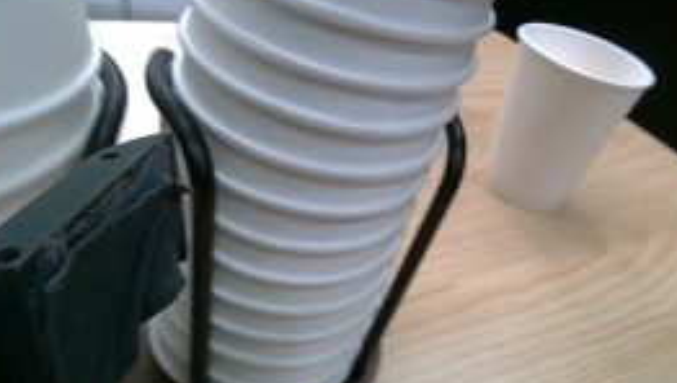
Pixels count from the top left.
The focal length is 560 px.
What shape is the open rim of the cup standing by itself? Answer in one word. Oval
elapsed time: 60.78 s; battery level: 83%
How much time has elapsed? The elapsed time is 60.78 seconds.
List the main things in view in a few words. White cups, black wire holder, wooden table, dark gripper finger
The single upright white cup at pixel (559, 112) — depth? 33.2 centimetres
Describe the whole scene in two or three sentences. A tall stack of white cups sits in a black wire holder, with part of another stack on the left. A single white cup stands on a light wood-grain surface to the right. A dark gripper finger with a worn, torn-looking covering reaches in from the lower left.
